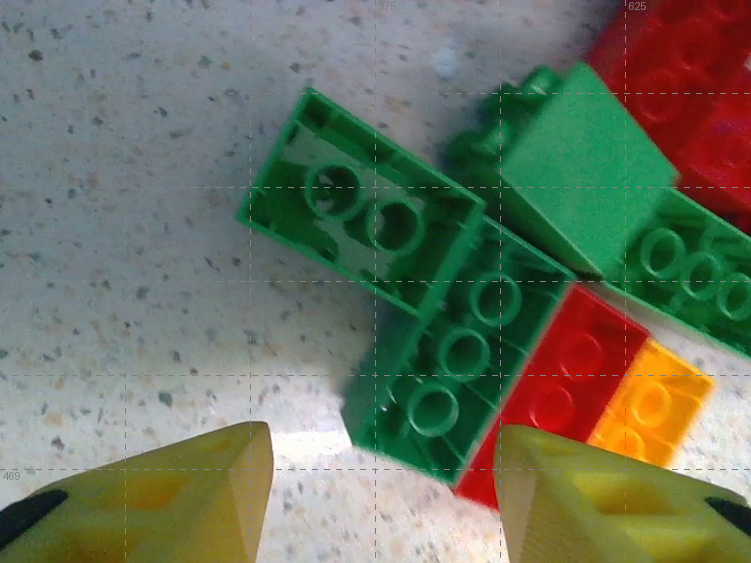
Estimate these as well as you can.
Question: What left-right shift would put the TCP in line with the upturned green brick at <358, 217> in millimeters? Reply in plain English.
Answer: Roughly 6 millimetres to the left for the upturned green brick at <358, 217>.

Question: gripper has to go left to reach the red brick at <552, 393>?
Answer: no

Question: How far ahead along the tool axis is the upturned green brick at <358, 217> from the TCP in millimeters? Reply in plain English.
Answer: Estimated 35 millimetres.

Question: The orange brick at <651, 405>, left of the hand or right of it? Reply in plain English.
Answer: Looks like right.

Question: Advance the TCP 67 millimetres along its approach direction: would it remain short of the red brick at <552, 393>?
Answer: no

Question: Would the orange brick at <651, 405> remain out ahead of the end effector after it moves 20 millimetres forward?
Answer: yes

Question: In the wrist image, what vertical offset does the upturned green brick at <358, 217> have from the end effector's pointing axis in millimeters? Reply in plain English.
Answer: Approximately 37 millimetres up.

